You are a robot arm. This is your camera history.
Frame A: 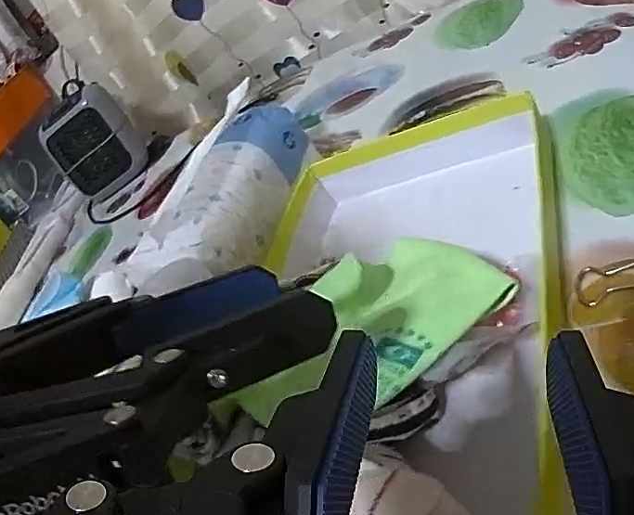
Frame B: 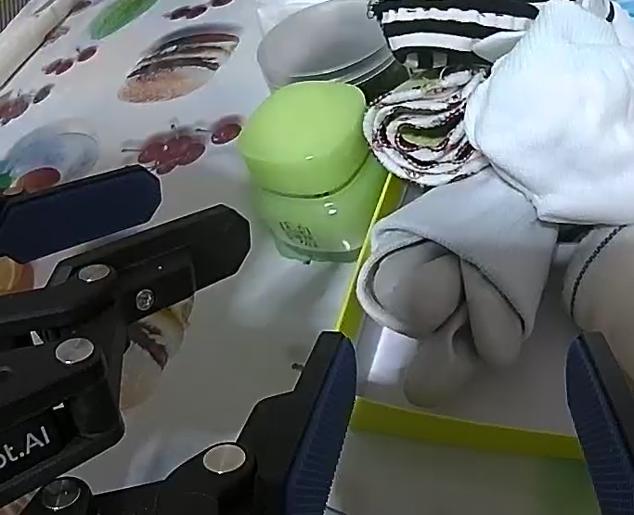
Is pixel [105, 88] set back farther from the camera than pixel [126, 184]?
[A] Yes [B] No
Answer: A
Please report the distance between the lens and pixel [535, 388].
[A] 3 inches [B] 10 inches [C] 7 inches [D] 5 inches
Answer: C
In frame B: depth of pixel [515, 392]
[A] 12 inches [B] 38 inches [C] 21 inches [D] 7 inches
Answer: D
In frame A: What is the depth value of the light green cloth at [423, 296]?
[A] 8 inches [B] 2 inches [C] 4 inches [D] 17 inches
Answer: A
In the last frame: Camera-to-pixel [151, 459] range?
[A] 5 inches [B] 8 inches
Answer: B
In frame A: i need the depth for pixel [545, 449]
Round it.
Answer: 6 inches
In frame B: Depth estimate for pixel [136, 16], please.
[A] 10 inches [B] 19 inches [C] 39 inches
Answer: B
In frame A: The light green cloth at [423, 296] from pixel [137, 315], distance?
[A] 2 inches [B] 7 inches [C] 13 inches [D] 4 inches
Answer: D
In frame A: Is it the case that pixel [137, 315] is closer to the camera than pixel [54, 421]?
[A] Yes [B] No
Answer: B
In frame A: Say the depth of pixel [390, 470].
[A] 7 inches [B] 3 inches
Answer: A
